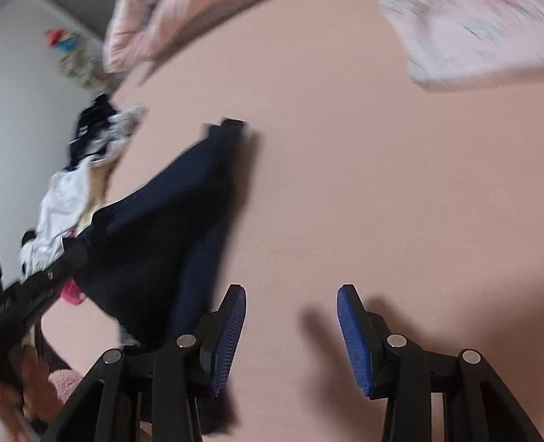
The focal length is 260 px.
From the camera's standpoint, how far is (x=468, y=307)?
9.9 cm

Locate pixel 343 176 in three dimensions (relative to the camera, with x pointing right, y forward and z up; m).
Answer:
(0.048, 0.170, 0.030)

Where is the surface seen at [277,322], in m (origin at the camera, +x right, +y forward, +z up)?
(0.002, 0.158, -0.065)

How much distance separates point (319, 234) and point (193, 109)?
0.967 ft

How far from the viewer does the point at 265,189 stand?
0.205 m

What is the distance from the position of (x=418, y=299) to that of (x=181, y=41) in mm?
866

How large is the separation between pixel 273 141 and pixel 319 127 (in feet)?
0.144

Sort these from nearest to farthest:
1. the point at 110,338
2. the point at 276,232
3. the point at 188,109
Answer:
the point at 276,232
the point at 110,338
the point at 188,109

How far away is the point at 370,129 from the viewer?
171 millimetres

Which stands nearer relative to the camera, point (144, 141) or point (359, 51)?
point (359, 51)

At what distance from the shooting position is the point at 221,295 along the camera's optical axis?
0.628 ft

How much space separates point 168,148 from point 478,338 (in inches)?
15.46

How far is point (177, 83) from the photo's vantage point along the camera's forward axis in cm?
46.8

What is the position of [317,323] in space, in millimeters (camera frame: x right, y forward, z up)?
(26, 144, -60)

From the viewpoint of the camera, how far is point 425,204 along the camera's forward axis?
0.431ft

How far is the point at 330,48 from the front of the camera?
9.19 inches

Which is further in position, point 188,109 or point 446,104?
point 188,109

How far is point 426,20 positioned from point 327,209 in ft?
0.688

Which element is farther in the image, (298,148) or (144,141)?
(144,141)

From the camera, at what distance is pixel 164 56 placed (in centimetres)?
71.7

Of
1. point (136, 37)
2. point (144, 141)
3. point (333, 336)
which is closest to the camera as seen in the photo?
point (333, 336)

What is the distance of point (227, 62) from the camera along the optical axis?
1.187ft

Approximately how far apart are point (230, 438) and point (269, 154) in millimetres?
233
